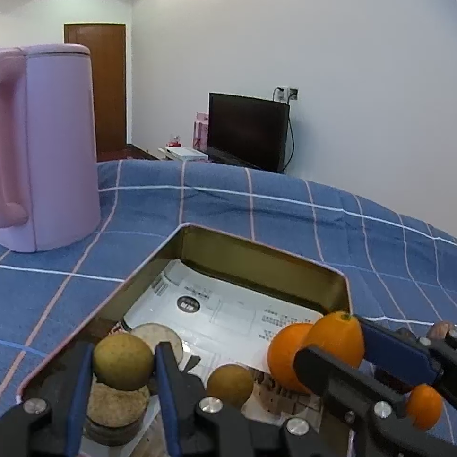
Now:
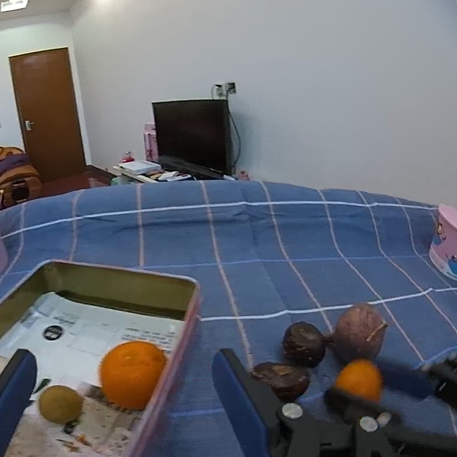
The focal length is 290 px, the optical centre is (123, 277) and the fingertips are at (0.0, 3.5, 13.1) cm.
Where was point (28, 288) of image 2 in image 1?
[167, 250]
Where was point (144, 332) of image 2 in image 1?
[283, 316]
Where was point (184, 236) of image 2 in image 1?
[290, 229]
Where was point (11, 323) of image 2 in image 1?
[144, 288]
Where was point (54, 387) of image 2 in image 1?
[229, 367]
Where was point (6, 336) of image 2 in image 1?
[139, 302]
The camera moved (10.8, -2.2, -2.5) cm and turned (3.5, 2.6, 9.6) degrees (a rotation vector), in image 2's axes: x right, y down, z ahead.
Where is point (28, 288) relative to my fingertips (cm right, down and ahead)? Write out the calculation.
Match in image 1: (167, 250)
Lens distortion: small
Without the rotation = (167, 250) rotated by (-3.5, -2.6, -9.6) degrees = (150, 262)
Disparity in x = 150 - 28 = 122 px
Pixels from centre = 150 - 123 = 27 px
Depth = (focal length · move right - pixels from centre · move ahead) / disparity = (290 · 10.8 - 27 · (-2.5)) / 122 = (3132 - (-67.5)) / 122 = 3199.5 / 122 = 26.2 cm
Right of the camera ≈ -8.9 cm
Down from the camera ≈ 1.0 cm
From the fingertips = (right, down, depth) - fingertips = (-8.9, 1.0, 26.2) - (0.0, 3.5, 13.1) = (-8.9, -2.5, 13.1) cm
Between the fingers? no
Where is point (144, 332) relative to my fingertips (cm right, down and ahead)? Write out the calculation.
Match in image 1: (283, 316)
Lens distortion: too large to triangulate
Estimated depth ≈ 24.0 cm
Right of the camera = (x - centre x) · depth / focal length = (144 - 123) · 24.0 / 290 = 1.7 cm
Down from the camera = (y - centre y) · depth / focal length = (332 - 277) · 24.0 / 290 = 4.6 cm
From the fingertips = (right, down, depth) - fingertips = (1.7, 4.6, 24.0) - (0.0, 3.5, 13.1) = (1.7, 1.1, 10.9) cm
Between the fingers? no
